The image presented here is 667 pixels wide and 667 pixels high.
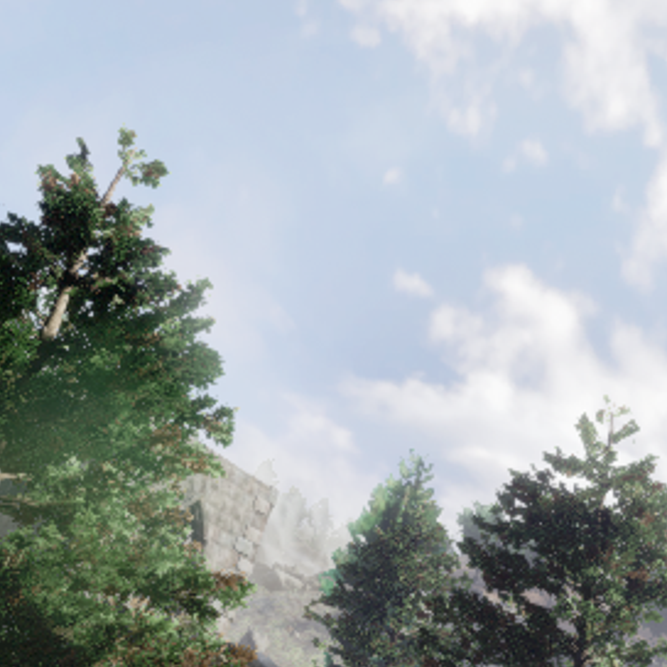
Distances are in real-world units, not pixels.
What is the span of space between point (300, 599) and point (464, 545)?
2725 inches

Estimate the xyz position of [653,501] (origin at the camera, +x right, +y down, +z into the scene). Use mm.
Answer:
(6608, 3324, 17143)

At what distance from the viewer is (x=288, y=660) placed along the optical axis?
57761mm

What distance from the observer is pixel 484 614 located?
53.6 ft

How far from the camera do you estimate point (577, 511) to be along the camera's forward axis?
18434 mm

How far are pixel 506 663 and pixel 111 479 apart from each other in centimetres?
1304

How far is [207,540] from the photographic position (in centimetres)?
2290

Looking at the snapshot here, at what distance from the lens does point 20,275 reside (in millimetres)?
7759

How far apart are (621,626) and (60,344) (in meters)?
12.9

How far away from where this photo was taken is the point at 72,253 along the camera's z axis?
26.3 ft

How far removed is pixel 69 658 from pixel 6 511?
4.90 ft

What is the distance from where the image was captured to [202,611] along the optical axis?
278 inches

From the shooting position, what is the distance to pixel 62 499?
8.04 meters

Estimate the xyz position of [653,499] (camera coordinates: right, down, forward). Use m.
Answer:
(6.63, 3.29, 17.20)

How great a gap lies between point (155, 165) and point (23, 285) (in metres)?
2.23

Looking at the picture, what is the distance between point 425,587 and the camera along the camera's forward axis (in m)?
27.3

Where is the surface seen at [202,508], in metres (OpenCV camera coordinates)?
(-3.69, 4.70, 22.80)

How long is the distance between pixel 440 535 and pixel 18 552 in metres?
21.4
